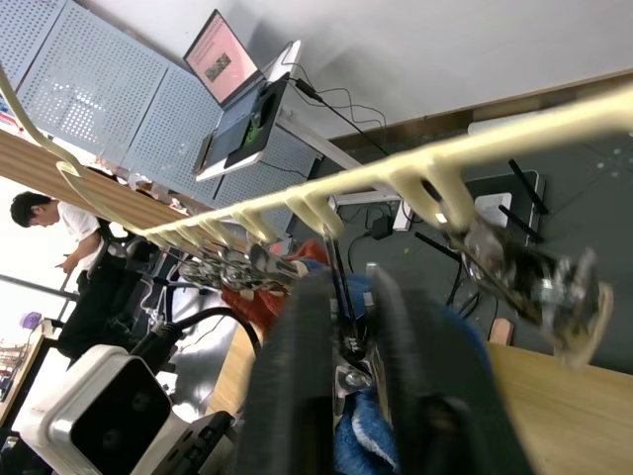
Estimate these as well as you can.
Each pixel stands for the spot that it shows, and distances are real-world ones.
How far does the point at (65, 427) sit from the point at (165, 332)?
around 2.6 inches

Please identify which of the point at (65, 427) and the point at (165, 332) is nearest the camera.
the point at (65, 427)

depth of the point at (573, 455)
around 9.8 inches

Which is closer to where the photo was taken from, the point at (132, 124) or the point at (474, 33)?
the point at (474, 33)

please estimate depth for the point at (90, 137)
around 59.9 inches

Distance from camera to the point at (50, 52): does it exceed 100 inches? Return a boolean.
false

